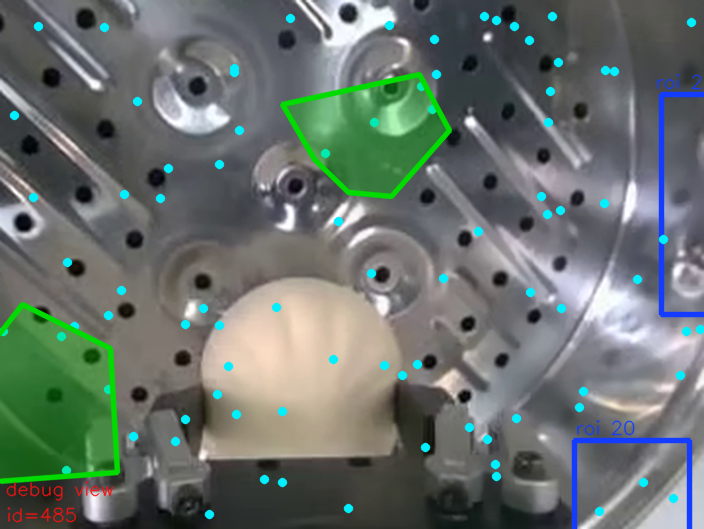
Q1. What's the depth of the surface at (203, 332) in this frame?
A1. The depth is 0.247 meters.

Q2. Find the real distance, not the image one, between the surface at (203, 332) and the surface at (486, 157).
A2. I get 0.131 meters.

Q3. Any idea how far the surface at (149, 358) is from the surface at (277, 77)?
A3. Approximately 0.118 meters.

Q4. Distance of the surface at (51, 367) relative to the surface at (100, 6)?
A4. I get 0.134 meters.

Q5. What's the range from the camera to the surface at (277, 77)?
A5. 0.231 meters.

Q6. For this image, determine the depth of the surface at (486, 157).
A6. Maybe 0.259 meters.

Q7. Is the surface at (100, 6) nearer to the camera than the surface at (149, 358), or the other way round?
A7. The nearer one is the surface at (100, 6).

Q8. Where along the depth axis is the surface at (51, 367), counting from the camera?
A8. It's about 0.237 meters away.

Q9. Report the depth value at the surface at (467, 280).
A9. 0.268 meters, roughly.

